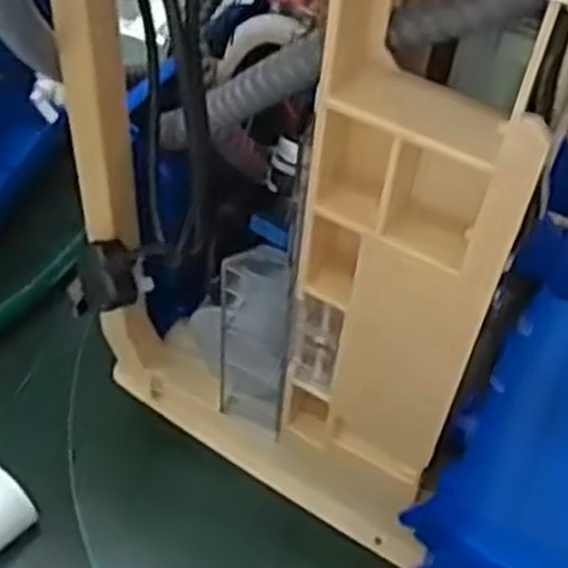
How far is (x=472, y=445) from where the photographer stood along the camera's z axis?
0.626 meters

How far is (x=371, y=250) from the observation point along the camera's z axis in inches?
18.06

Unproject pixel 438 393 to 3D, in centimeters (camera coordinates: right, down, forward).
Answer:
(8.7, 6.2, 49.9)

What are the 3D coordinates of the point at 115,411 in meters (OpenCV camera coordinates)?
(-0.153, 0.116, 0.778)

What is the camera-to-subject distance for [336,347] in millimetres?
538

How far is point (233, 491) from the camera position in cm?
84.5

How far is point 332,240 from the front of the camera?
20.43 inches

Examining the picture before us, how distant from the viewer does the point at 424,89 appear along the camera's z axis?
1.413 feet

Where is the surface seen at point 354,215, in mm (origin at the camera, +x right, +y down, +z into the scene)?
(36, -35, 457)

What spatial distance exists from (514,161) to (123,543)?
579 mm

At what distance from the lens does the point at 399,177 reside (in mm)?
447

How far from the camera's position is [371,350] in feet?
1.670

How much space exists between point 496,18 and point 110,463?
21.26 inches

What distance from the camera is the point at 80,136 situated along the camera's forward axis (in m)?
0.532

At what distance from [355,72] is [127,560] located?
1.846 ft

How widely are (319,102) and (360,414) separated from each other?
22.0 cm
